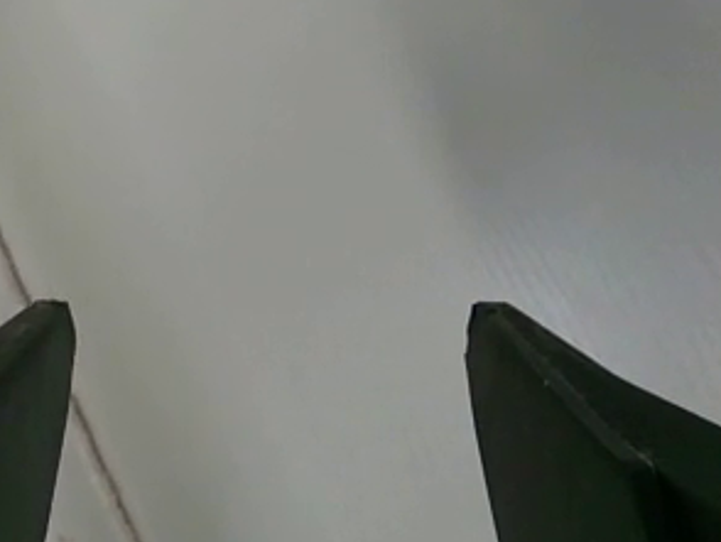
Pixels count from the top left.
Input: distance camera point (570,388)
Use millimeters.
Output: Estimated at 109 millimeters.
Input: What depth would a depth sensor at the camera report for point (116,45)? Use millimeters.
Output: Maybe 378 millimeters.
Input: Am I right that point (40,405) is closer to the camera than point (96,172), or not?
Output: Yes
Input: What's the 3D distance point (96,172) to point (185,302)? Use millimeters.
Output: Somewhere around 68 millimeters.
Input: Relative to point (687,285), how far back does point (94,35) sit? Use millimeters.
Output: That's about 88 millimeters.
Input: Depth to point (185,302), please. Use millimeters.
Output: 393 millimeters or so.
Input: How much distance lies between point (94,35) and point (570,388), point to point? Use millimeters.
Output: I get 322 millimeters.
